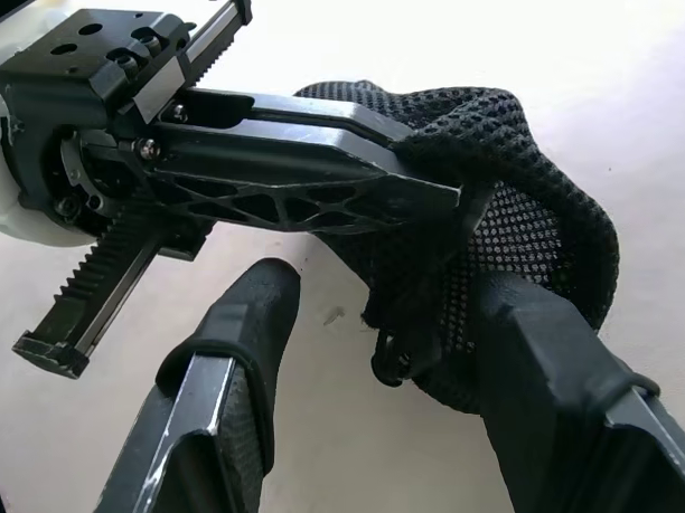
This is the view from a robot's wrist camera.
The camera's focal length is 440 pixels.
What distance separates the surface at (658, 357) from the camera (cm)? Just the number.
13.0
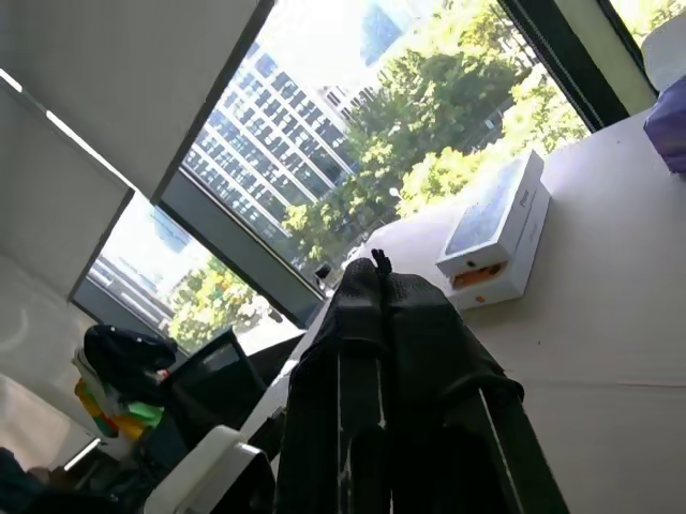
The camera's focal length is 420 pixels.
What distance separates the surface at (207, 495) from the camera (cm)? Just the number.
15.4
